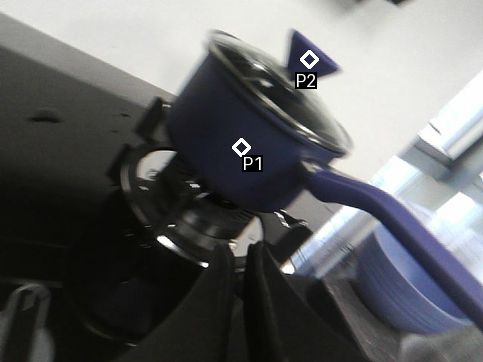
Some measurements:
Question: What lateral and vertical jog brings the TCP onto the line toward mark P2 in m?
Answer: 0.062 m right; 0.045 m up.

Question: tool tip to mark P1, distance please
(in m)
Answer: 0.179 m.

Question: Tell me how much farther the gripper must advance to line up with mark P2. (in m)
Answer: 0.236 m.

